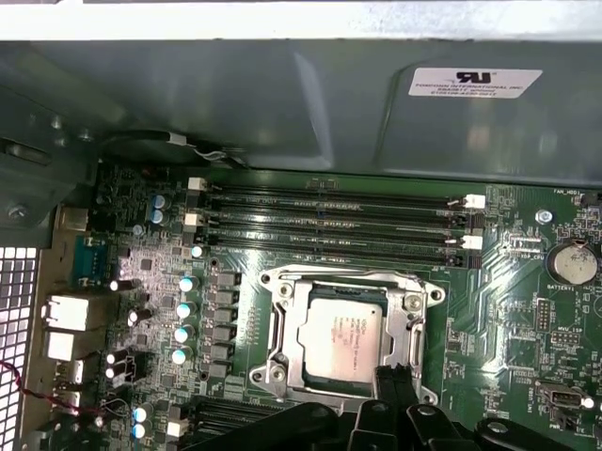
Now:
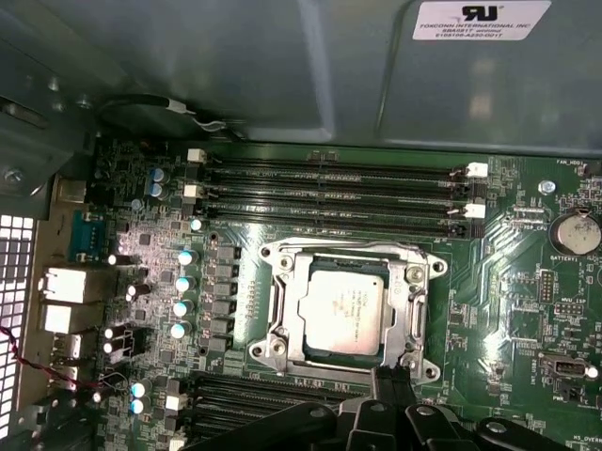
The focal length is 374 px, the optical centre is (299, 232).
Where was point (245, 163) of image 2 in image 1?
[246, 191]
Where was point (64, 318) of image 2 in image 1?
[67, 345]
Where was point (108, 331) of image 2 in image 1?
[110, 356]
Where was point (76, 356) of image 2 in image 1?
[79, 381]
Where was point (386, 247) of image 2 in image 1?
[384, 275]
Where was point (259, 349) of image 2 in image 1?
[259, 375]
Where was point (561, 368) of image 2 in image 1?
[557, 399]
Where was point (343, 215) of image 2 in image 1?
[342, 243]
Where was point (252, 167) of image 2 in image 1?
[252, 194]
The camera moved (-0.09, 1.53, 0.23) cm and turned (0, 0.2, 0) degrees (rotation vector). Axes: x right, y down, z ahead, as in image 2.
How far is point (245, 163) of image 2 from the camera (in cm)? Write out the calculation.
Same point in image 1: (246, 191)
Lens distortion: small
With the camera's turn undone = (246, 191) rotated by (0, -0.2, 0) degrees = (245, 191)
Parallax in y = 191 - 163 = 28 px
Pixels from centre = 191 - 232 = -41 px
Depth = (focal length * move down - pixels from centre * move ahead) / parallax = (374 * 1.53 - (-41) * 0.23) / 28 = (572.22 - (-9.43)) / 28 = 581.65 / 28 = 20.8 cm
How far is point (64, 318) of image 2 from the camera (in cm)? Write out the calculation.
Same point in image 1: (67, 345)
Lens distortion: small
With the camera's turn undone = (67, 345) rotated by (0, -0.2, 0) degrees = (65, 345)
Parallax in y = 345 - 318 = 27 px
Pixels from centre = 345 - 232 = 113 px
Depth = (focal length * move down - pixels from centre * move ahead) / parallax = (374 * 1.53 - 113 * 0.23) / 27 = (572.22 - 25.99) / 27 = 546.23 / 27 = 20.2 cm
